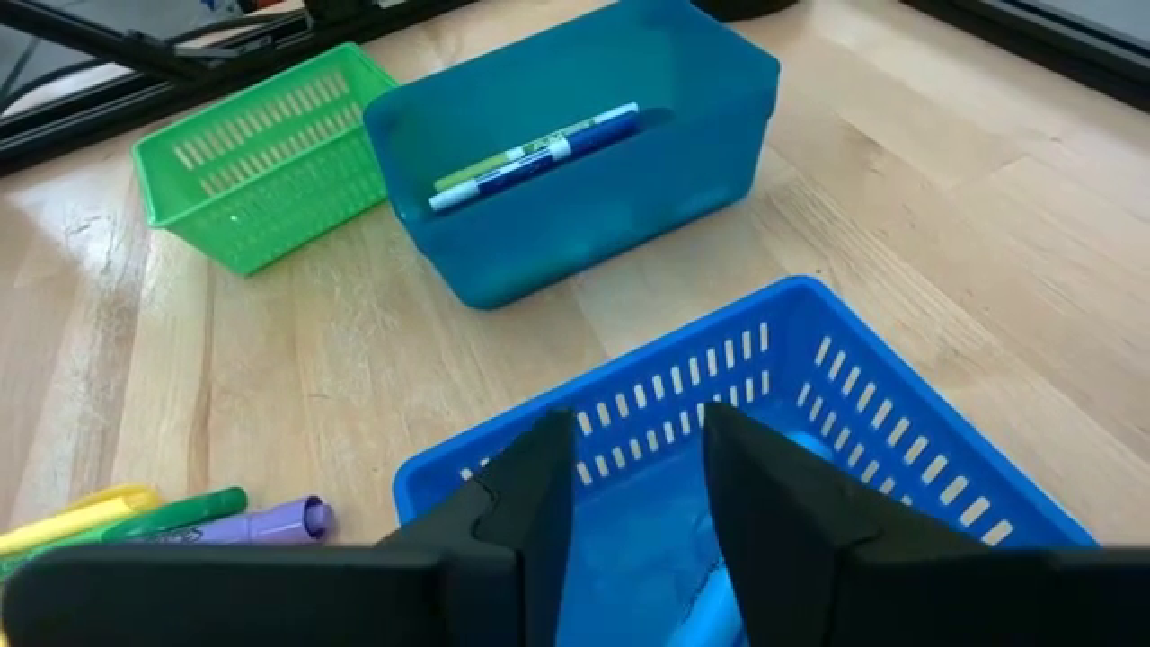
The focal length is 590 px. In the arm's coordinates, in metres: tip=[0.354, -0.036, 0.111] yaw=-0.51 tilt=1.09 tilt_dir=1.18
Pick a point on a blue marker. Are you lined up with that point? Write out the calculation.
Blue marker: at (714, 602)
Where the gripper would land, going straight down: (683, 602)
Error right in the picture ≈ 0.010 m
Error up in the picture ≈ -0.004 m
Picture right, in the arm's axes = (cos(yaw), sin(yaw)) = (cos(-0.51), sin(-0.51)) = (0.873, -0.488)
Picture up, in the arm's axes = (-sin(yaw), cos(yaw)) = (0.488, 0.873)
Move = error right · picture right + error up · picture up = 0.010 · (0.873, -0.488) + (-0.004) · (0.488, 0.873) = (0.007, -0.008) m
New position = tip + move = (0.354, -0.036) + (0.007, -0.008) = (0.361, -0.044) m
Length of the move = √(0.007² + (-0.008)²) = 0.011 m
Lined up (within 0.02 m)? 0.011 < 0.02, so yes
